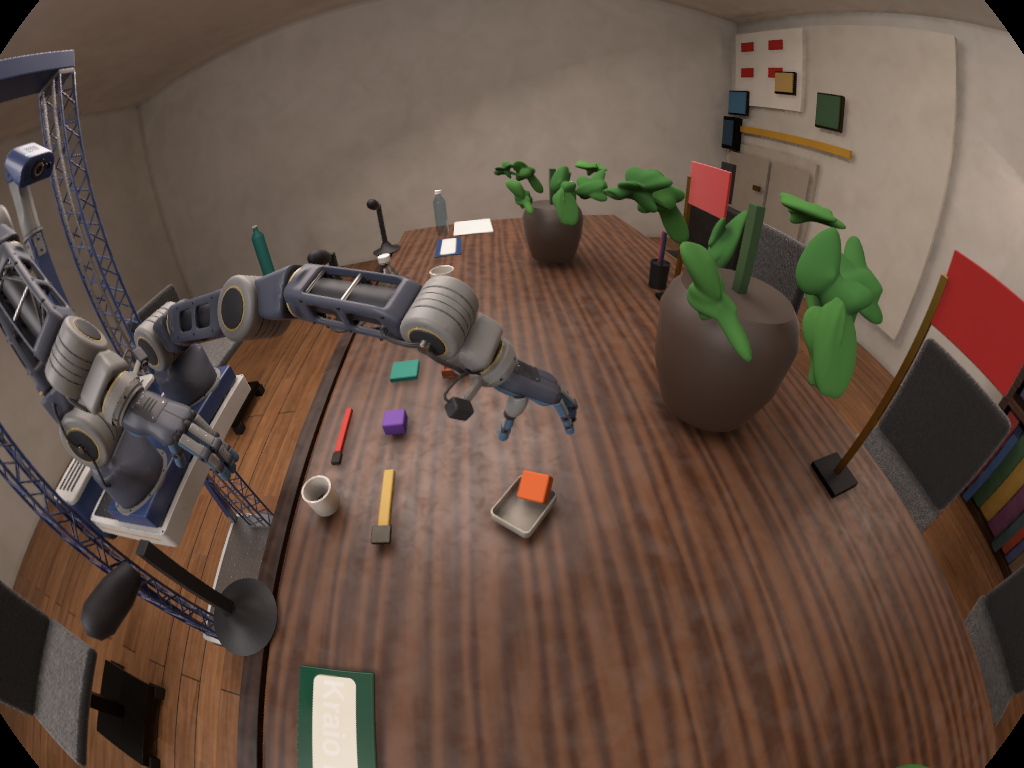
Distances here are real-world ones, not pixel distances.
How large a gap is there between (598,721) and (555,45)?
4591 mm

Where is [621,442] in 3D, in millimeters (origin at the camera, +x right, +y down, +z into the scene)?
(226, 121, 729)

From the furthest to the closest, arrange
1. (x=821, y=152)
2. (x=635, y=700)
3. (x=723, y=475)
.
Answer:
(x=821, y=152) > (x=723, y=475) > (x=635, y=700)

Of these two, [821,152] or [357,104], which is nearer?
[821,152]

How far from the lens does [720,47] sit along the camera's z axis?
2.534 meters

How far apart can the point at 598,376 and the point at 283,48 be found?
4.574m

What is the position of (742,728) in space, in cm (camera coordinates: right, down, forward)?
(32.8, 49.1, 27.9)

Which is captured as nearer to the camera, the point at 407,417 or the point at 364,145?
the point at 407,417

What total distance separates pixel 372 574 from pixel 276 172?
4437 millimetres

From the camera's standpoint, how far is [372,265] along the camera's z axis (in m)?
3.832

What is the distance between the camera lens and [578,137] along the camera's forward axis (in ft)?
10.981

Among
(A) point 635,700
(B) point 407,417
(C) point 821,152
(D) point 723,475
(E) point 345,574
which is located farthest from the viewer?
(C) point 821,152

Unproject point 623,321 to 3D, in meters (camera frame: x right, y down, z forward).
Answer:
(0.347, -0.195, 1.096)

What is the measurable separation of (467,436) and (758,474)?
626mm

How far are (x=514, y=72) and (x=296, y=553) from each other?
4.207 meters

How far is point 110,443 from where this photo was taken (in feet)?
1.085

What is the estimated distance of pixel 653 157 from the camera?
11.561 ft

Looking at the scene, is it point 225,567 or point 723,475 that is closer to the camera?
point 723,475

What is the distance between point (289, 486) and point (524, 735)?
751 mm

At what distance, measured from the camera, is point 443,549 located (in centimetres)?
56.7

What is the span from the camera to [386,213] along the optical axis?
3.656 meters

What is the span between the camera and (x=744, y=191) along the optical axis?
325.3 centimetres

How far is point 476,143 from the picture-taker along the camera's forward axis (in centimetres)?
329.9
